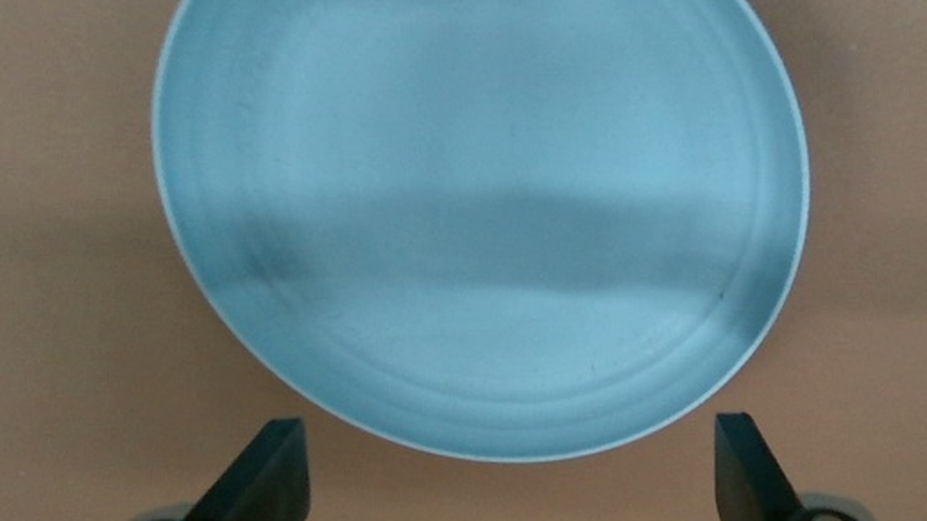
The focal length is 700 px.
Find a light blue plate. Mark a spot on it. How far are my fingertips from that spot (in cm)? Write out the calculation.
Where the fingertips would meet: at (513, 423), depth ~ 16.4 cm
Light blue plate: at (480, 136), depth ~ 22.5 cm
Forward = object depth - fingertip depth = 22.5 - 16.4 = 6.1 cm
Right of the fingertips ~ -1.5 cm
Down from the fingertips ~ -7.1 cm
Straight-line distance = sqrt(forward**2 + right**2 + down**2) = sqrt(6.1**2 + (-1.5)**2 + (-7.1)**2) = 9.5 cm
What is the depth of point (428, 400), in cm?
25.9
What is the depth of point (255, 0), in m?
0.207
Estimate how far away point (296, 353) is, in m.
0.254
